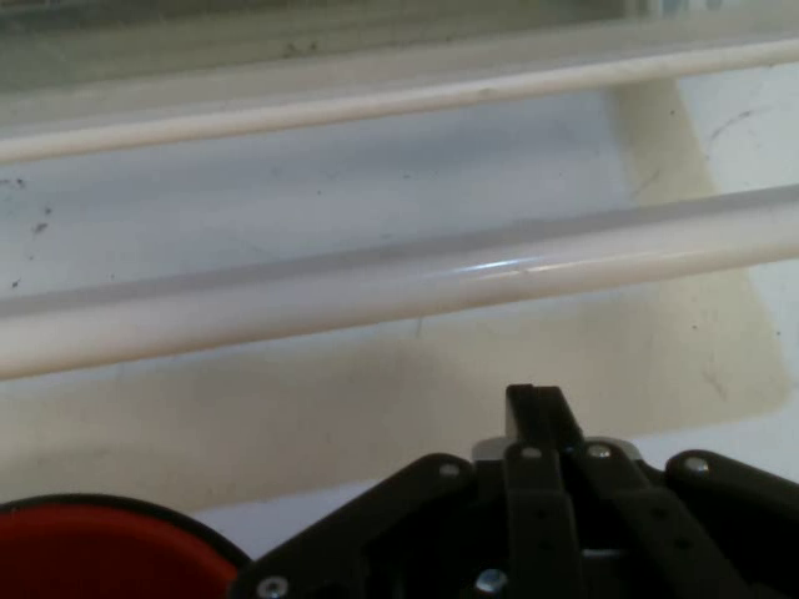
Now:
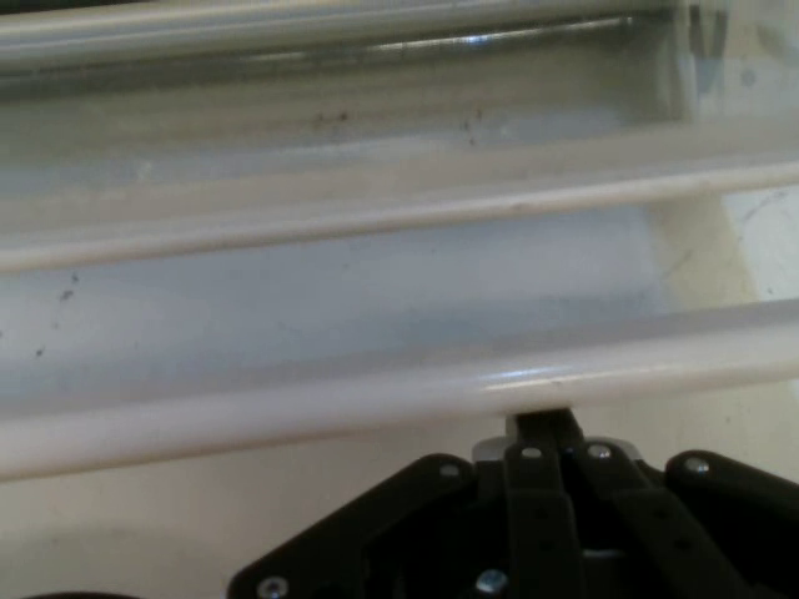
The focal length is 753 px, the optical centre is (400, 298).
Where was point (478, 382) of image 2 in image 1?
[451, 274]
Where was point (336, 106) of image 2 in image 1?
[306, 36]
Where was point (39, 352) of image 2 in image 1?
[14, 284]
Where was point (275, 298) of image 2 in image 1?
[250, 227]
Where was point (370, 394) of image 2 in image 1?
[345, 288]
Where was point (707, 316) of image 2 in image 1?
[670, 208]
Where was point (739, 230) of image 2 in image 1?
[706, 150]
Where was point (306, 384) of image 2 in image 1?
[283, 280]
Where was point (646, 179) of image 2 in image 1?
[609, 62]
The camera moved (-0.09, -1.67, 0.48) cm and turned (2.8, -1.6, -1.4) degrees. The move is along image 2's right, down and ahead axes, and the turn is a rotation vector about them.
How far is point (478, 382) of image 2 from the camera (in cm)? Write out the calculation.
In image 1: (451, 274)
Lens distortion: small
Corrected for the turn = (451, 274) rotated by (-2.8, 1.6, 1.4) degrees = (472, 312)
Disparity in y = 312 - 382 = -70 px
Pixels from centre = 312 - 298 = 14 px
Depth = (focal length · move down - pixels from centre · move ahead) / disparity = (753 · (-1.67) - 14 · 0.48) / (-70) = (-1257.51 - 6.72) / (-70) = -1264.23 / (-70) = 18.1 cm
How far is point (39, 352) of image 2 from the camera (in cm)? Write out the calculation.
In image 1: (14, 284)
Lens distortion: small
Corrected for the turn = (14, 284) rotated by (-2.8, 1.6, 1.4) degrees = (40, 312)
Disparity in y = 312 - 352 = -40 px
Pixels from centre = 312 - 298 = 14 px
Depth = (focal length · move down - pixels from centre · move ahead) / disparity = (753 · (-1.67) - 14 · 0.48) / (-40) = (-1257.51 - 6.72) / (-40) = -1264.23 / (-40) = 31.6 cm
